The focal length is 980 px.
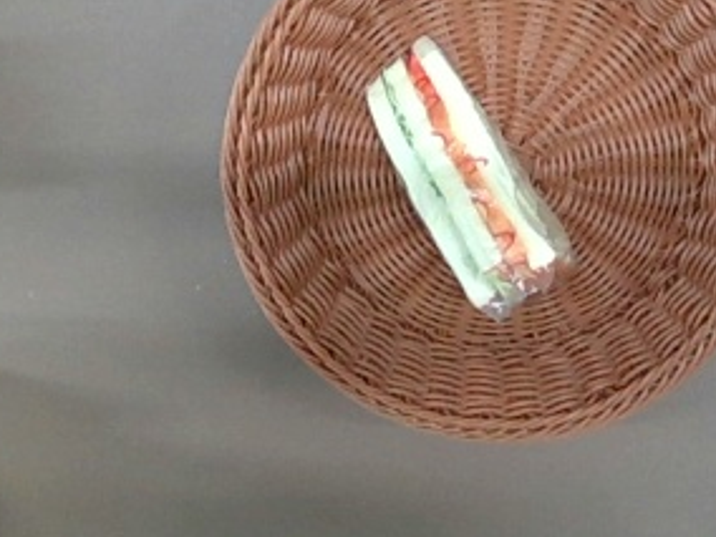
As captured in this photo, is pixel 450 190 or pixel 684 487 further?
pixel 684 487

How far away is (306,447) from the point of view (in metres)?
0.617

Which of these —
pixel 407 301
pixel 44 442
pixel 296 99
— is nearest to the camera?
pixel 296 99

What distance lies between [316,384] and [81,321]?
0.489ft

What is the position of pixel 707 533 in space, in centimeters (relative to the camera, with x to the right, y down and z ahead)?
(22.0, 16.7, 60.3)

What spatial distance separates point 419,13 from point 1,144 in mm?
257

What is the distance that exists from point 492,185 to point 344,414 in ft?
0.694

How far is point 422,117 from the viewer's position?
488mm

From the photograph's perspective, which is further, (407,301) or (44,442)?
(44,442)

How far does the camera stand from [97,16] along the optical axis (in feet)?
1.828

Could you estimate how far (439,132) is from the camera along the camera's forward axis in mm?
479

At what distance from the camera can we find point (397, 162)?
492mm

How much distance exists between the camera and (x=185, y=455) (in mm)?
628

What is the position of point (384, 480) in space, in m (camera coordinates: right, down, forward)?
(0.017, 0.134, 0.617)

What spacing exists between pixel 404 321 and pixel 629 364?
5.11 inches

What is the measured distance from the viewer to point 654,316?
53.8 cm

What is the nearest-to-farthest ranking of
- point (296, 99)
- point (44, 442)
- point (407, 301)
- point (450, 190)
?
point (450, 190) → point (296, 99) → point (407, 301) → point (44, 442)

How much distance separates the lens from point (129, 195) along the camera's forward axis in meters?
0.584

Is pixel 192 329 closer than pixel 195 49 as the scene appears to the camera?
No

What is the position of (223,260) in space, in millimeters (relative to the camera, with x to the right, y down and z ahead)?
(-80, -4, 589)

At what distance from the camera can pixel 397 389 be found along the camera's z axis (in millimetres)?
549

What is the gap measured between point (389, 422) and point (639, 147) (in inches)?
8.83

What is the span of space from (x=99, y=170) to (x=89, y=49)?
6.9 centimetres
